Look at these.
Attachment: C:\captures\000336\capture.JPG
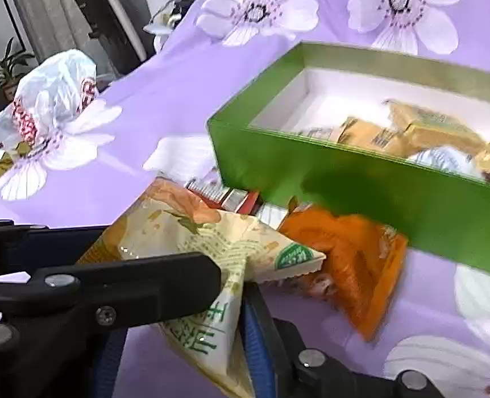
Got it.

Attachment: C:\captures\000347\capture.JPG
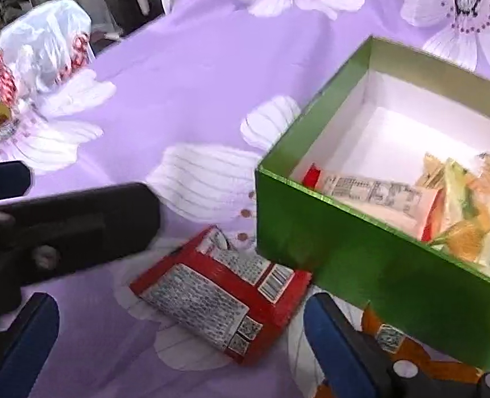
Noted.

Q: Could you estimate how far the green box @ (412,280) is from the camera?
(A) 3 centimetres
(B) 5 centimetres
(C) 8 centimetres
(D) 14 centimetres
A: (D) 14 centimetres
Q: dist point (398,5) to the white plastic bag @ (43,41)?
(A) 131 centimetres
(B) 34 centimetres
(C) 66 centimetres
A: (C) 66 centimetres
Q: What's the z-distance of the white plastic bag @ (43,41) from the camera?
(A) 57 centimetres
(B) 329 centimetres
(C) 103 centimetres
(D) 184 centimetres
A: (A) 57 centimetres
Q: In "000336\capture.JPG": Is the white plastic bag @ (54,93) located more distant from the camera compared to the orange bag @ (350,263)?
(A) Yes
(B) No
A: (A) Yes
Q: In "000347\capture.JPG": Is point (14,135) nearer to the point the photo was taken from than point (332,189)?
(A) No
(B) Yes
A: (A) No
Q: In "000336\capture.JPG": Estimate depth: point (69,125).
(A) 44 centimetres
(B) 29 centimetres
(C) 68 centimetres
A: (A) 44 centimetres
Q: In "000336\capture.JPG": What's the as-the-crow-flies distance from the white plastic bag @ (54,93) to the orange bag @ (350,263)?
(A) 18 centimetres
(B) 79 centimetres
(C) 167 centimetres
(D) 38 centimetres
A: (B) 79 centimetres
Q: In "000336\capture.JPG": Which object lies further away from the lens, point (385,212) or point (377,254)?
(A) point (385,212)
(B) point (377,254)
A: (A) point (385,212)
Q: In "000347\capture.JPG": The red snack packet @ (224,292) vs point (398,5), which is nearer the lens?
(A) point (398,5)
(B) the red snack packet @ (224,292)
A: (B) the red snack packet @ (224,292)
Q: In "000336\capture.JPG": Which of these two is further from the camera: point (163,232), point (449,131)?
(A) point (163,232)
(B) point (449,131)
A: (B) point (449,131)
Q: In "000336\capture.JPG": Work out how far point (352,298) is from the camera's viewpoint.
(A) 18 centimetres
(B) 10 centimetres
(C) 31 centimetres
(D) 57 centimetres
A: (A) 18 centimetres
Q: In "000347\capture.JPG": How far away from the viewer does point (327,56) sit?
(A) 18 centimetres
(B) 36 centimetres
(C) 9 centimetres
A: (B) 36 centimetres
